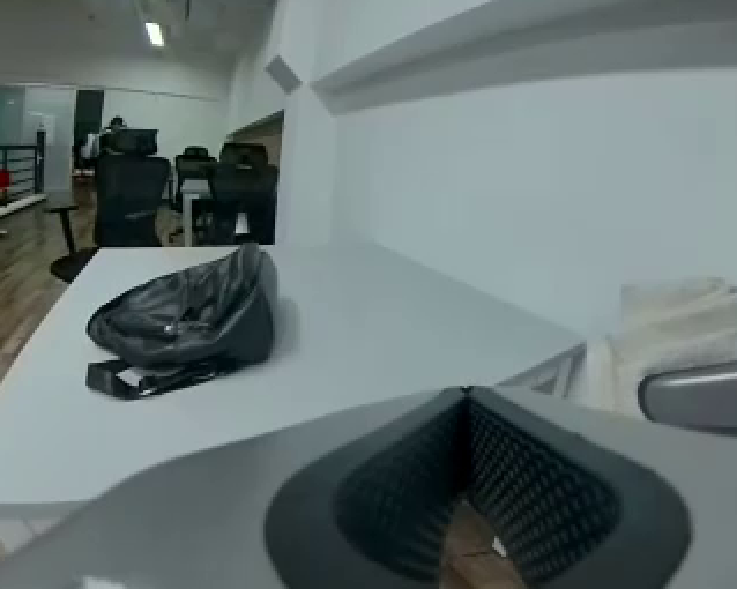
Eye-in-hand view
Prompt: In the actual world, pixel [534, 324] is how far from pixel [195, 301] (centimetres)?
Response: 67.7 cm.

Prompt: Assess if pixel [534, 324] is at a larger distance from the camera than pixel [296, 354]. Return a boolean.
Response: True

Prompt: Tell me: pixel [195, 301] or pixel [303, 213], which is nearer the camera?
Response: Pixel [195, 301].

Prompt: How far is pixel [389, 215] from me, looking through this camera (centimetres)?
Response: 136.4 cm.

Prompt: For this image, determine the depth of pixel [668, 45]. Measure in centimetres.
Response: 37.5 cm.

